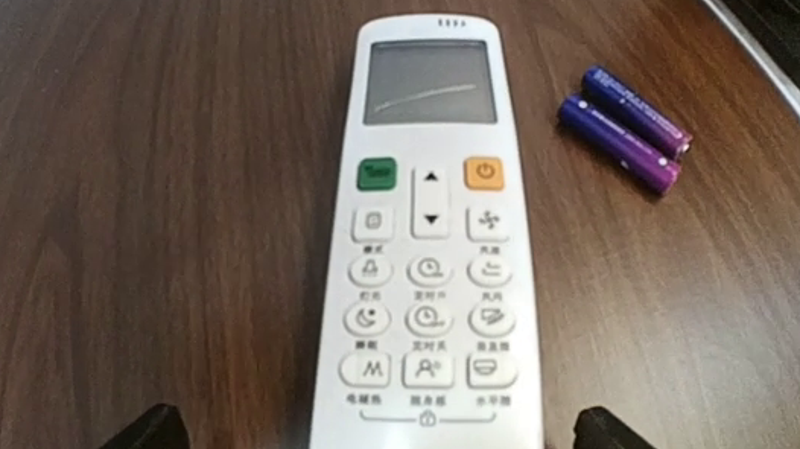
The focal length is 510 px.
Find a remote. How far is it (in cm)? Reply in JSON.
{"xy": [426, 429], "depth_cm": 8.8}
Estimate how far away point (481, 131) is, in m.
0.13
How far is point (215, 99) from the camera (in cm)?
17.8
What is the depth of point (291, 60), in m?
0.19
